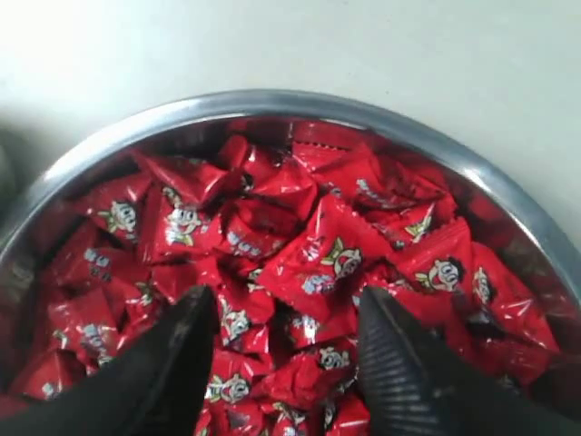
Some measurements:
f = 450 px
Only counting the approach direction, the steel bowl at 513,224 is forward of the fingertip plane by 1.9 cm.
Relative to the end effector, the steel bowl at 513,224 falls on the right.
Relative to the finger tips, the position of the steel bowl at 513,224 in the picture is higher.
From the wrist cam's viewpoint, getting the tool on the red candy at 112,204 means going up.
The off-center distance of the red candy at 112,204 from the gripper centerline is 6.2 cm left.
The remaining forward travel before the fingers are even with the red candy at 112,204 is 4.9 cm.
